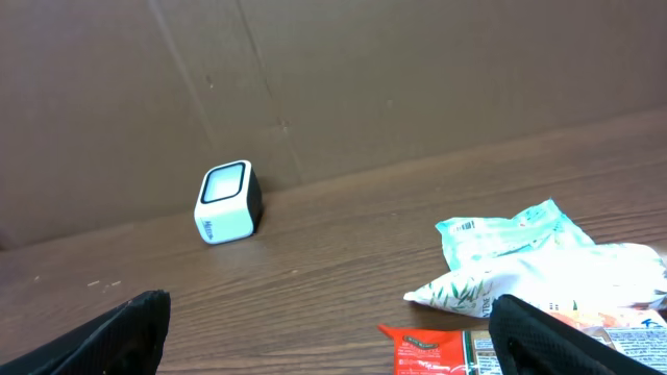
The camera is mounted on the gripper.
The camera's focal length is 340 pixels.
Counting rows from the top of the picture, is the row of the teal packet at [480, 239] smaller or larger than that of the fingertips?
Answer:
smaller
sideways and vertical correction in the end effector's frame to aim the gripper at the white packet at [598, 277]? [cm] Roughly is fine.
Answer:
right: 21 centimeters, down: 10 centimeters
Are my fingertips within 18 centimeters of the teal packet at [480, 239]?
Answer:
no
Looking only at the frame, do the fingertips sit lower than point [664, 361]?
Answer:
no
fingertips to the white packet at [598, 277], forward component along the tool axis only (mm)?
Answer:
approx. 137 millimeters
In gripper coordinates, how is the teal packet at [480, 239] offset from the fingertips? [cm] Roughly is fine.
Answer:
right: 15 centimeters, down: 12 centimeters, forward: 22 centimeters
